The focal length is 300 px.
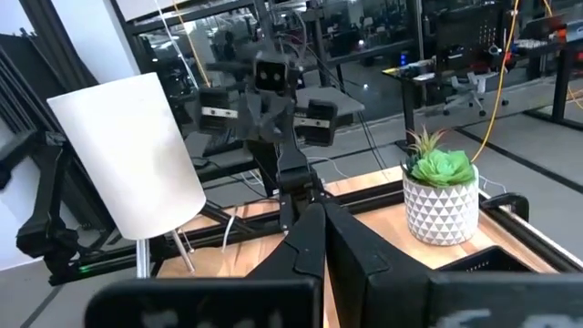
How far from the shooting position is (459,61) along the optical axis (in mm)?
2179

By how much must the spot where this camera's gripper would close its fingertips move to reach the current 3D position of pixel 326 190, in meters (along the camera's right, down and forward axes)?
(0.069, 0.048, 0.663)

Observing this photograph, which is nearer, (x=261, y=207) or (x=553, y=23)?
(x=261, y=207)

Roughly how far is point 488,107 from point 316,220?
418.5cm

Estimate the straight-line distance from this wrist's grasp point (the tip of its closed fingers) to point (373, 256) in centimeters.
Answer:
4.3

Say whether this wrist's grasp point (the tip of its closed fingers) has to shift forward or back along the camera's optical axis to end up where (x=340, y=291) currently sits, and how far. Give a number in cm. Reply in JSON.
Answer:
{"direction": "back", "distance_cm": 2.8}

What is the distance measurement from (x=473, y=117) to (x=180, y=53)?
352.6 centimetres

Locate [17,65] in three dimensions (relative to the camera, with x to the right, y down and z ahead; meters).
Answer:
(-1.950, -0.701, 2.052)

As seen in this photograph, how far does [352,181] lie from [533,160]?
230.1 centimetres

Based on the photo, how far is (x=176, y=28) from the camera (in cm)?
342.5

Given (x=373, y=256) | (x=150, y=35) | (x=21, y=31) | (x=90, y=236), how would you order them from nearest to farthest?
(x=373, y=256) → (x=21, y=31) → (x=90, y=236) → (x=150, y=35)

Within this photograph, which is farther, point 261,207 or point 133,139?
point 261,207

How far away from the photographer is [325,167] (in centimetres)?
308.6

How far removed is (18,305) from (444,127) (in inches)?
160.21

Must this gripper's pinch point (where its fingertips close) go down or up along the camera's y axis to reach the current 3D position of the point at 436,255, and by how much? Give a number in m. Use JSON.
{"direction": "down", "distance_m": 0.148}

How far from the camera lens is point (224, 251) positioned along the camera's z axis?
69.6 cm

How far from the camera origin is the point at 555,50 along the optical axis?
229.3cm

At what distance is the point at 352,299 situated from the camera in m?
0.07

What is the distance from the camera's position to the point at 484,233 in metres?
0.56

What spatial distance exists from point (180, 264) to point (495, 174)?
8.063 ft

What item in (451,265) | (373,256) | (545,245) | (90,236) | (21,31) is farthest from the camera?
(90,236)

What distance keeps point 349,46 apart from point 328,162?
164.1 cm

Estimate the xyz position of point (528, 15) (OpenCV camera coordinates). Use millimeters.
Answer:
(2044, -1313, 2573)

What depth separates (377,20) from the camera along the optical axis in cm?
370.0

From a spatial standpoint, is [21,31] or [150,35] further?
[150,35]

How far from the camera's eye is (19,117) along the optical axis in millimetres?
2144

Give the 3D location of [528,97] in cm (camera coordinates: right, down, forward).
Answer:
(281.0, -81.3, 353.4)
